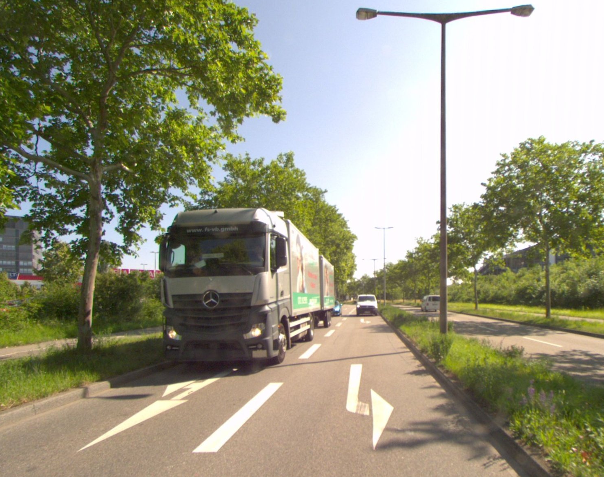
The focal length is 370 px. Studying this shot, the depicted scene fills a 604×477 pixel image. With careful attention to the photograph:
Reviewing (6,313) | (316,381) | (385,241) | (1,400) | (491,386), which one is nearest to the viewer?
(491,386)

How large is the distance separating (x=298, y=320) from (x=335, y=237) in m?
26.2

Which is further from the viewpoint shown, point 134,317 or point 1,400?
point 134,317

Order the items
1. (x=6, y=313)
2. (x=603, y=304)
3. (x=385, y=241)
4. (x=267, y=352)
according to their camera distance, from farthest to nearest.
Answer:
(x=385, y=241) → (x=603, y=304) → (x=6, y=313) → (x=267, y=352)

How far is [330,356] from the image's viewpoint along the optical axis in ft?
34.2

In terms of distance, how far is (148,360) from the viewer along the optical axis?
9.86 m

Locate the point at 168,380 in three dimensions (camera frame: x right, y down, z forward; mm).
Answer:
(-2831, 3098, 8147)

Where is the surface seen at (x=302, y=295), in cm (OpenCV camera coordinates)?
(10, 185, 1191)

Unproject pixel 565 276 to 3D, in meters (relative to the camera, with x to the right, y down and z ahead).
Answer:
(31.74, 4.30, 40.55)

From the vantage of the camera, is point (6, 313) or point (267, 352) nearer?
point (267, 352)

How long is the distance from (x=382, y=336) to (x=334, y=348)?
3.98 m

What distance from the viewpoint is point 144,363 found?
30.4 feet

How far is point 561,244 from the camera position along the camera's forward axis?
2219 cm

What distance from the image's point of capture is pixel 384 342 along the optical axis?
43.1ft

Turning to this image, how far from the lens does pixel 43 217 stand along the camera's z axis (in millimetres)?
12010

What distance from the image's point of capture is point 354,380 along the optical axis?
7164 millimetres

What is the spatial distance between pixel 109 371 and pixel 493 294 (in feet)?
209

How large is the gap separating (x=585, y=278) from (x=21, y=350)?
145ft

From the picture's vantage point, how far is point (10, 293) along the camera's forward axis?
16.1 metres

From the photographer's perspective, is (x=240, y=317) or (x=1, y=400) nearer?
(x=1, y=400)

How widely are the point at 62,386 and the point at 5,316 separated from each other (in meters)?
11.0

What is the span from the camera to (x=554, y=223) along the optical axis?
18.5 m

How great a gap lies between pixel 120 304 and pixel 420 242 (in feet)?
176
